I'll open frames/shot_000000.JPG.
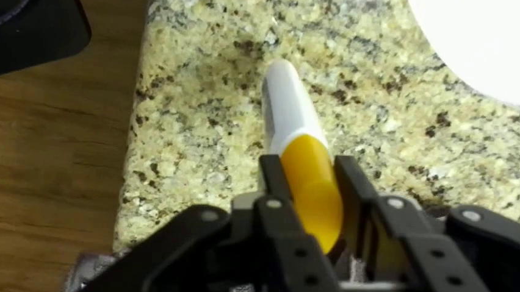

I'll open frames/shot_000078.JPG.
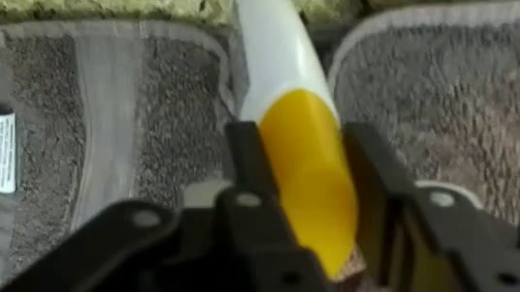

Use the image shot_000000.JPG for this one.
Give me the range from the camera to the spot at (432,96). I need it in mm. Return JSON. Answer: {"result_mm": 314}
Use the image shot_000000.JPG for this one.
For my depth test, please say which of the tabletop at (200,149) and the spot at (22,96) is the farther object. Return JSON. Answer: {"result": "spot at (22,96)"}
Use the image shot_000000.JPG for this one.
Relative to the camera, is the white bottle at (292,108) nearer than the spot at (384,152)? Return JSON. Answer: {"result": true}
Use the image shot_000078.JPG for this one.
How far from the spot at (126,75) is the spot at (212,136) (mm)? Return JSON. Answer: {"result_mm": 51}
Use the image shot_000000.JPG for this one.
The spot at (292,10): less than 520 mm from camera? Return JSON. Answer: {"result": true}
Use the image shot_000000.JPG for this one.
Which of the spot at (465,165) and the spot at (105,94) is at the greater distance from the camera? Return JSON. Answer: {"result": "spot at (105,94)"}
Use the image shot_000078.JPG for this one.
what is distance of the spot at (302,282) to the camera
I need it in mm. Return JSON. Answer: {"result_mm": 99}
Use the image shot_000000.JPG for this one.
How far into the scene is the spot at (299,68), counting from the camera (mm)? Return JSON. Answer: {"result_mm": 297}
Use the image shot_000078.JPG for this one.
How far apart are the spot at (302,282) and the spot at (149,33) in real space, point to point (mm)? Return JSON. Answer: {"result_mm": 243}
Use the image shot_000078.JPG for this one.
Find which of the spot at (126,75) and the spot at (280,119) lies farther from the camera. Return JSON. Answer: {"result": "spot at (126,75)"}
